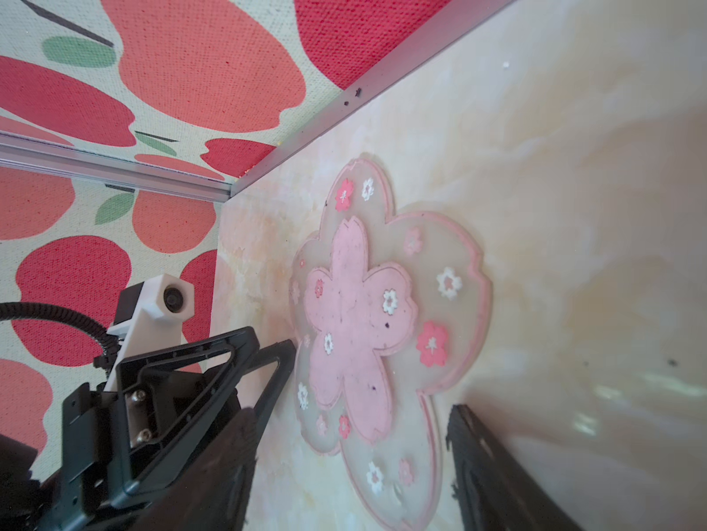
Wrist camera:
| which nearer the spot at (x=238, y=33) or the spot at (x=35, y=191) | The spot at (x=238, y=33). |
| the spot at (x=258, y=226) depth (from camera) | 31.0 centimetres. |
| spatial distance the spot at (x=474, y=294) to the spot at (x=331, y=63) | 17.7 centimetres. |
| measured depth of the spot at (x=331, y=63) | 19.5 centimetres. |
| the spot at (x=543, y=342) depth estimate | 7.9 centimetres. |
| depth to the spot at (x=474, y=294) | 9.6 centimetres. |
